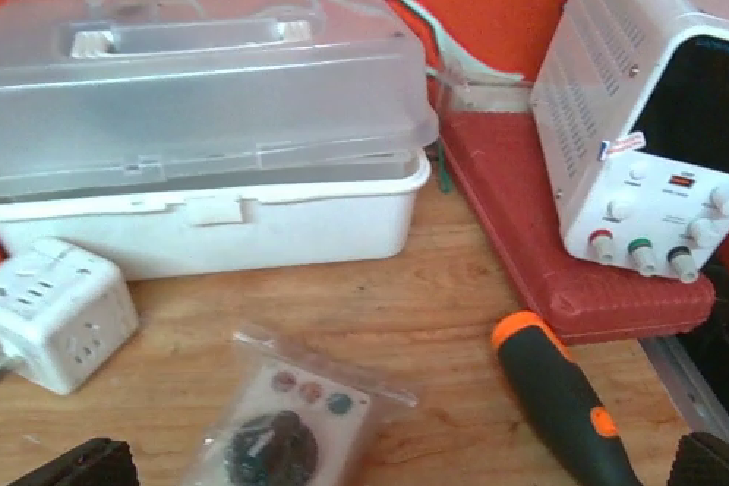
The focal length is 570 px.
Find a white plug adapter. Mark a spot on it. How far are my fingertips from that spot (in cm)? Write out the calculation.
Where the fingertips would meet: at (403, 462), depth ~ 9.6 cm
White plug adapter: at (53, 312), depth ~ 27.6 cm
Forward = object depth - fingertip depth = 27.6 - 9.6 = 18.0 cm
Right of the fingertips ~ -17.0 cm
Down from the fingertips ~ -1.0 cm
Straight-line distance = sqrt(forward**2 + right**2 + down**2) = sqrt(18.0**2 + (-17.0)**2 + (-1.0)**2) = 24.8 cm
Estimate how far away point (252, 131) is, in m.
0.315
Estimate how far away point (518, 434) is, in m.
0.314
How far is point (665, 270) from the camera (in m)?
0.348
